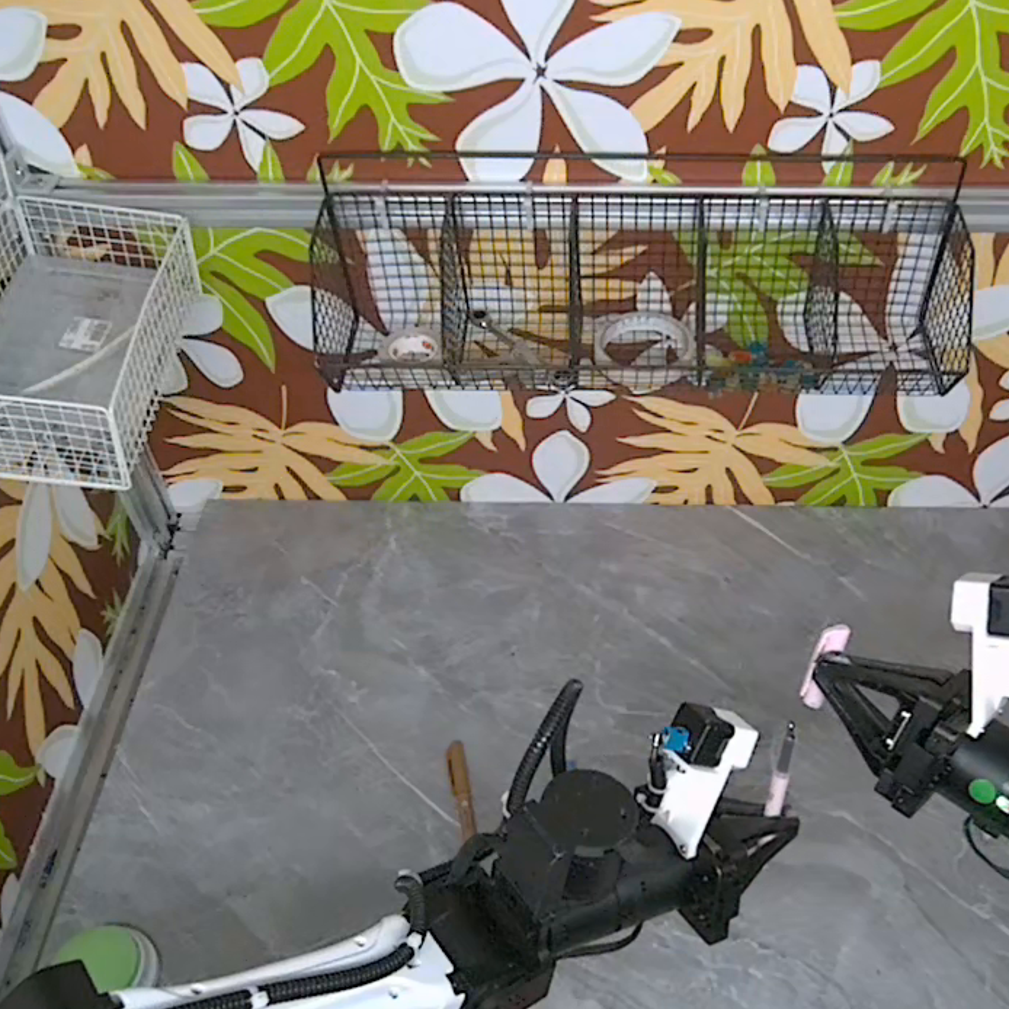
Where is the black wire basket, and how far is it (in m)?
(457, 271), 0.984 m
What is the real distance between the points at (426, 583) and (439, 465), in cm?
14.0
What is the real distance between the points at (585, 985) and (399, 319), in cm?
63.6
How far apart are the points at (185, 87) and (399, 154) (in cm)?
17.9
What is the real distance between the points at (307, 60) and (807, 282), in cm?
46.9
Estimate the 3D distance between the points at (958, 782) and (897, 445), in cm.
65.0
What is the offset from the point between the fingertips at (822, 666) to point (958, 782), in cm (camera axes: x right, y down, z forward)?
6.8, 6.6, -6.3
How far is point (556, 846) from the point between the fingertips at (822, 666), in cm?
22.0
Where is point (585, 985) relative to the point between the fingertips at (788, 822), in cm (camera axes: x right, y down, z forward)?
-14.7, 16.2, 14.2
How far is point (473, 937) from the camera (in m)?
0.607
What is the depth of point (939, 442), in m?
1.192
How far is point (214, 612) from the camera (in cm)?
115.0
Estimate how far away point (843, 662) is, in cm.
68.3
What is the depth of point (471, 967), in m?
0.587
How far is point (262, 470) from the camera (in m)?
1.223
